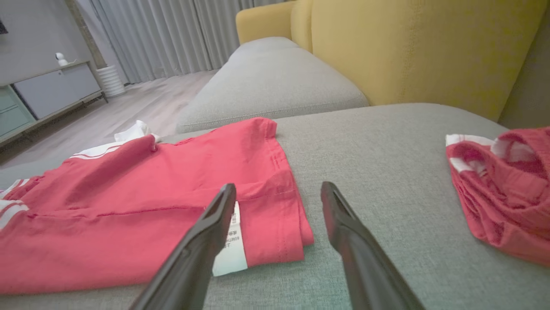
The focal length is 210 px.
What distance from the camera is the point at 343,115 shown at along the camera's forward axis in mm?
372

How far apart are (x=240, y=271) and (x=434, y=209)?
6.66 inches

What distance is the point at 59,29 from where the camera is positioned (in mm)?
2257

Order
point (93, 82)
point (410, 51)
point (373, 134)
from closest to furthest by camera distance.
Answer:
point (373, 134) → point (410, 51) → point (93, 82)

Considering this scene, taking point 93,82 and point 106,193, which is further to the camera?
point 93,82

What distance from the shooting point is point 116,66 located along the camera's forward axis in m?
3.12

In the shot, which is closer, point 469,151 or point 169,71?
point 469,151

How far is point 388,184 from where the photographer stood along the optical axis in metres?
0.21

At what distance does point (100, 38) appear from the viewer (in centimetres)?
282.2

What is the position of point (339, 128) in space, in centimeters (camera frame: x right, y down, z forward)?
(9.7, -6.6, 32.2)

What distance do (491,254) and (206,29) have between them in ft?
12.46

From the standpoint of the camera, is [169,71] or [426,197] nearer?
[426,197]

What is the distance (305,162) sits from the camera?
0.25 meters

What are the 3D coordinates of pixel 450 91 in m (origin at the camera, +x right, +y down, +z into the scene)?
(0.396, -0.183, 0.466)

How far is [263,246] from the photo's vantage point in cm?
15.5

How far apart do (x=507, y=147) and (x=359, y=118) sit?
19.0cm

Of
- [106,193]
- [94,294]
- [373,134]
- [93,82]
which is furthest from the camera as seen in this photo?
[93,82]

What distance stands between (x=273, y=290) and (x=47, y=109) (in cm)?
270.6

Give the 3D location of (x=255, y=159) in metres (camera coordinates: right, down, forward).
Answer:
(-0.025, -0.015, 0.258)

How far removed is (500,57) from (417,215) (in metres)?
0.53

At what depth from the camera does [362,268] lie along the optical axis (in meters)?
0.07

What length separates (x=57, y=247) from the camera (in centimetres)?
17.7

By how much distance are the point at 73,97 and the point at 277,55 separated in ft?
7.56
